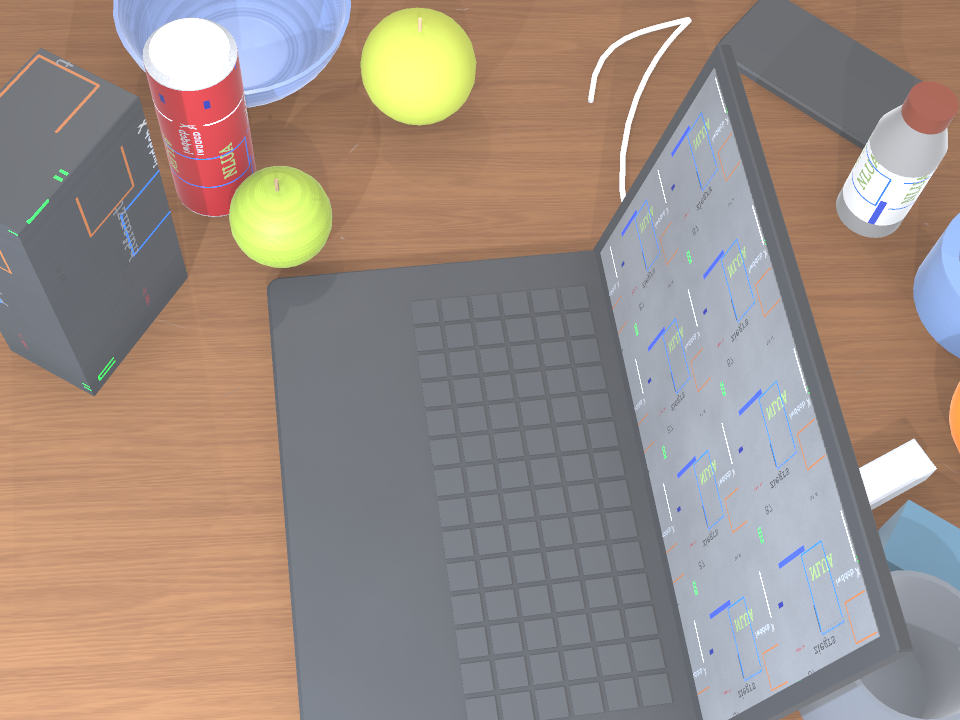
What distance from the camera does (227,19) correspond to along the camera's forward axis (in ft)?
2.925

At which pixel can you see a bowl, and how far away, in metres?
(257, 33), 0.888 metres

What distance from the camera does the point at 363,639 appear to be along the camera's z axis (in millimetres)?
686

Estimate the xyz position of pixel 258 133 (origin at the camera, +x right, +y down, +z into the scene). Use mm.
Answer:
(-150, -153, 853)

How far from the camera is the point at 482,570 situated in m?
0.708

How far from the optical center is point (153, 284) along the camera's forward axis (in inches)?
29.78

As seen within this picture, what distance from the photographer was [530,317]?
78.5 cm

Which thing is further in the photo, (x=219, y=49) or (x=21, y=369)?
(x=21, y=369)

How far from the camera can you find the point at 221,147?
2.479 feet

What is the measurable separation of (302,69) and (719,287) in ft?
1.204

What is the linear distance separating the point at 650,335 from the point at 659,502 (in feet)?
0.315

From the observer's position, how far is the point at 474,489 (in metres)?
0.730

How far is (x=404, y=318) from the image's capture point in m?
0.780

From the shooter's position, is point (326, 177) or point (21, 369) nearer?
point (21, 369)

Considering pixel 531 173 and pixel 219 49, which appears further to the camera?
pixel 531 173

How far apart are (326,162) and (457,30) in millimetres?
123

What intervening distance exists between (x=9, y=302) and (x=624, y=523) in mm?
365

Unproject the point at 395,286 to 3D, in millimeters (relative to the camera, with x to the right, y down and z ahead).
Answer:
(-53, -46, 790)
